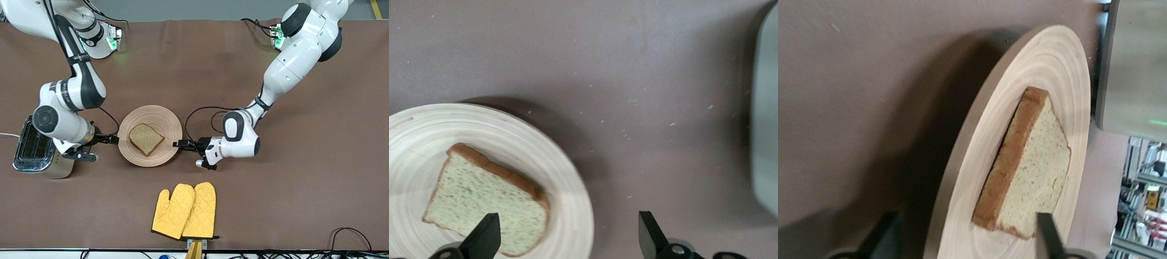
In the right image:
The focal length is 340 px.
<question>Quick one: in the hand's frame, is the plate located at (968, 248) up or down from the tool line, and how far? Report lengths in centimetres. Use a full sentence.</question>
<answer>Measured in the wrist cam image, the plate located at (968, 248)'s vertical distance from the end effector's aim line is 3.8 centimeters down.</answer>
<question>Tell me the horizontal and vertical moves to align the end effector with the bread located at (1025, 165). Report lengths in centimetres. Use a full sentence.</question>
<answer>For the TCP to aim directly at the bread located at (1025, 165), the required in-plane correction is 3.7 centimeters right and 1.6 centimeters up.</answer>
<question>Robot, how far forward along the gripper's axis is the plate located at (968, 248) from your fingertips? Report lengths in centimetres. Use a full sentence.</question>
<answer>The forward offset of the plate located at (968, 248) from the gripper's fingertips along the approach axis is 6.5 centimeters.</answer>
